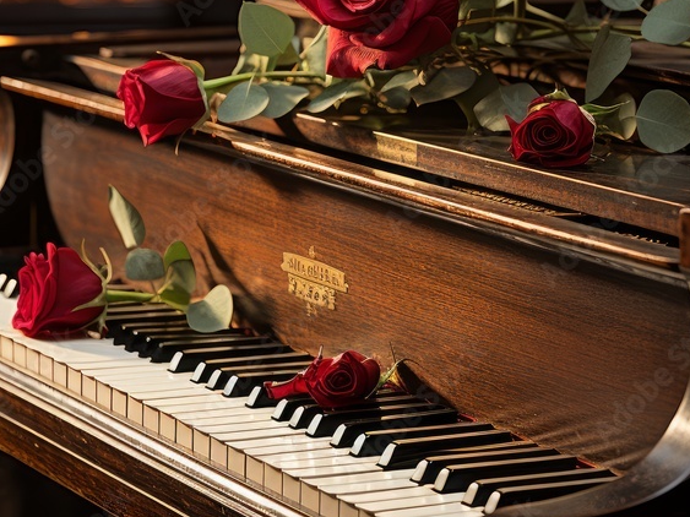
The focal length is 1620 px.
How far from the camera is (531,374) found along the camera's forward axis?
189 cm

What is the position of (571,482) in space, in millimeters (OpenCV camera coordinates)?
(242, 239, 1743)

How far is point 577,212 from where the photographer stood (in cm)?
185

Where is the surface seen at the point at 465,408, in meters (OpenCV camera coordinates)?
(0.15, 0.18, 2.00)

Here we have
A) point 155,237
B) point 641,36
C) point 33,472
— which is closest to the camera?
point 641,36

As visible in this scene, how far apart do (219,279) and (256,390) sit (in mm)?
421

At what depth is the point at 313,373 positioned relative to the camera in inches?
78.9

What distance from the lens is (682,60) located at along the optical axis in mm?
2177

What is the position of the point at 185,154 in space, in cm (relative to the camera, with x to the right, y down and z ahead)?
(-25, -16, 253)

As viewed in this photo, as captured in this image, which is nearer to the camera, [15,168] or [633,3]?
[633,3]

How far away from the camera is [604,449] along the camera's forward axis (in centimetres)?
180

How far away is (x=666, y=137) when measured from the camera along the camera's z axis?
1.95m

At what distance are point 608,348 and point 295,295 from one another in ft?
2.05

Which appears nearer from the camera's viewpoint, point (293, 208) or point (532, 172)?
point (532, 172)

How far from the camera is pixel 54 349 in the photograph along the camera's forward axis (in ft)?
7.73

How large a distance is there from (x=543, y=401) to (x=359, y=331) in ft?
1.18

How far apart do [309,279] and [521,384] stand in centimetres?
45

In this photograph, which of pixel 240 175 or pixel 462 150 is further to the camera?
pixel 240 175

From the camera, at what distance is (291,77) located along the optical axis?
225cm

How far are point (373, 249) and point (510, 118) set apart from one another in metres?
0.28

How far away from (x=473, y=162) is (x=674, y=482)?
20.8 inches

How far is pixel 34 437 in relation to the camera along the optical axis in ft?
7.73

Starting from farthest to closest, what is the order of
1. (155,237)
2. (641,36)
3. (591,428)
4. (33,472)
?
(33,472) > (155,237) > (641,36) > (591,428)
